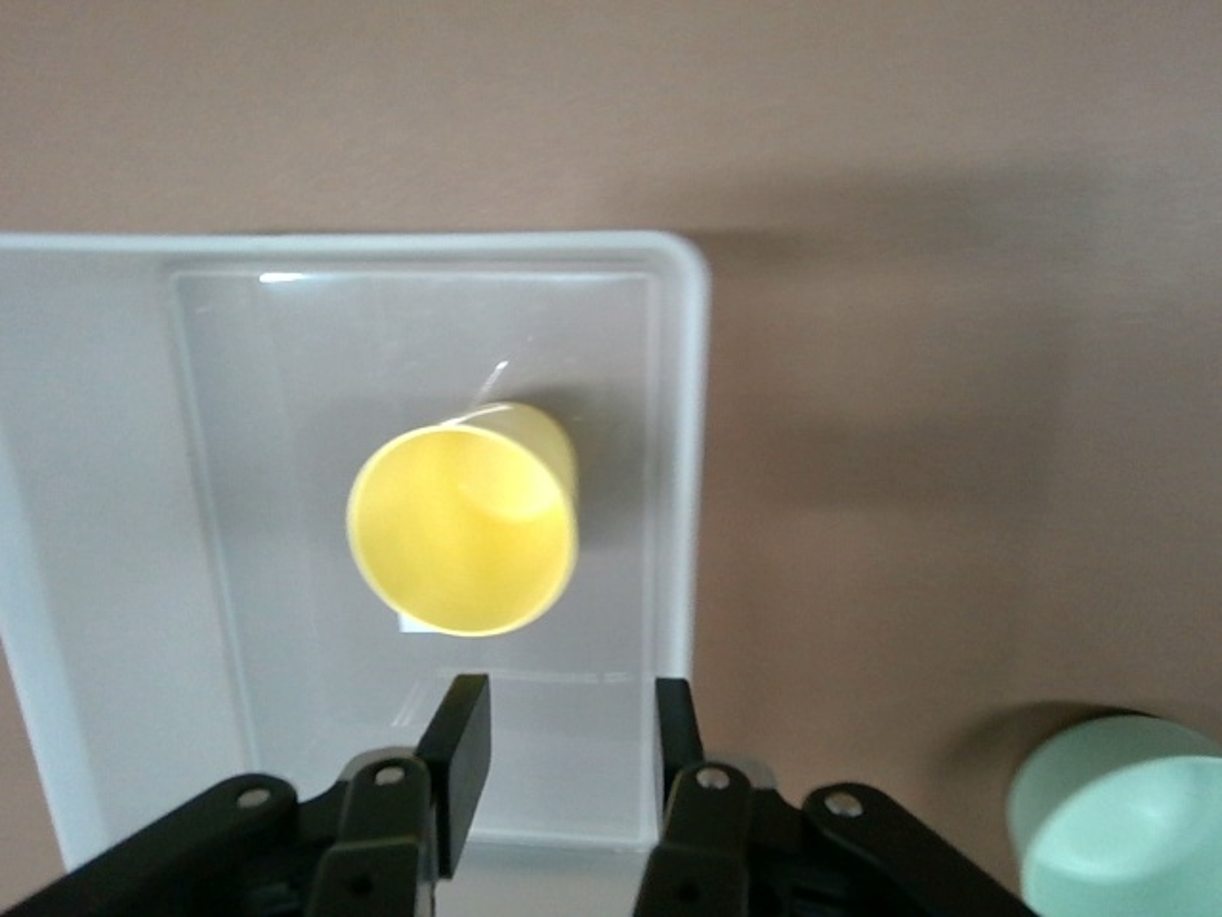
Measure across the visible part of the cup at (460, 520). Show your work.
True span ≈ 8.1 cm
Edge pixels: (346, 520), (577, 520)
Span in the image = 577 − 346 = 231 px
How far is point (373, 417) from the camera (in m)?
0.333
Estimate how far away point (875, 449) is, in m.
0.317
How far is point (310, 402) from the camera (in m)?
0.333
